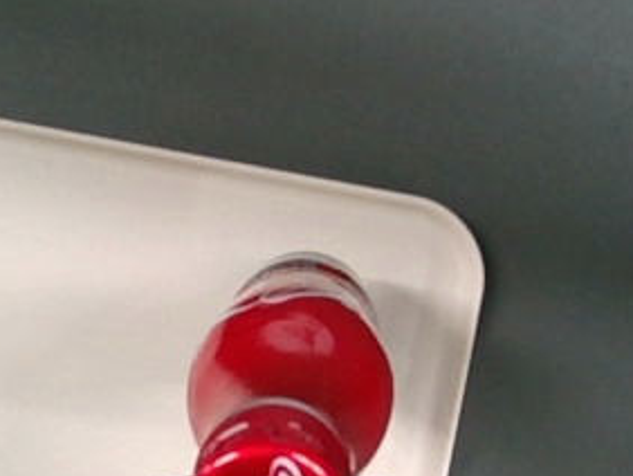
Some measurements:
Roughly how far is the spot at (x=194, y=403) from the spot at (x=90, y=254) in the actual scene? Use cm. Tell me briefly. Answer: Just about 19.9 centimetres.
What's the z-distance of the spot at (x=194, y=403) from the camera? Use cm. Answer in a sentence. Answer: I'd say 19.8 centimetres.
camera to the spot at (x=164, y=28) distance pls
Use cm. Answer in a sentence. Answer: It's 38.2 centimetres away.
Distance of the spot at (x=90, y=254) from the lens? Use cm. Tell me briefly. Answer: Roughly 38.1 centimetres.
Depth reading at the spot at (x=589, y=61)? Use cm. Answer in a sentence. Answer: The depth is 37.6 centimetres.
What is the direct line distance between the spot at (x=158, y=216) and the spot at (x=164, y=28)? Use cm. Tell me briefly. Answer: Around 8.4 centimetres.
